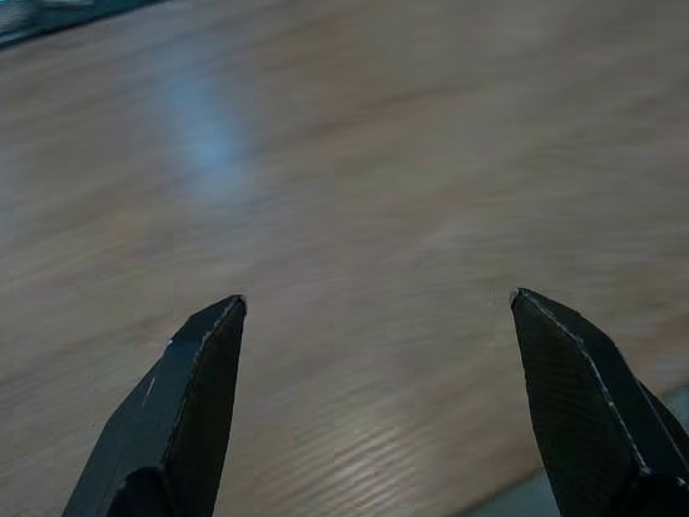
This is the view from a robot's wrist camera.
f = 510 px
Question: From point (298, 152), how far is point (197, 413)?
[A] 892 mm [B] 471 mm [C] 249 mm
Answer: C

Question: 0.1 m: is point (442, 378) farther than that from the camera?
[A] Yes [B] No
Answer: A

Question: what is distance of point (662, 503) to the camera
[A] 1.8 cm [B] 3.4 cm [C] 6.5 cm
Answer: C

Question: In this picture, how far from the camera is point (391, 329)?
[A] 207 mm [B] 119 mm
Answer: A

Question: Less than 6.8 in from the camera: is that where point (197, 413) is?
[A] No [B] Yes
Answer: B

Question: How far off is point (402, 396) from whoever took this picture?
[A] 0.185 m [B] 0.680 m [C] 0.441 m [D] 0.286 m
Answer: A

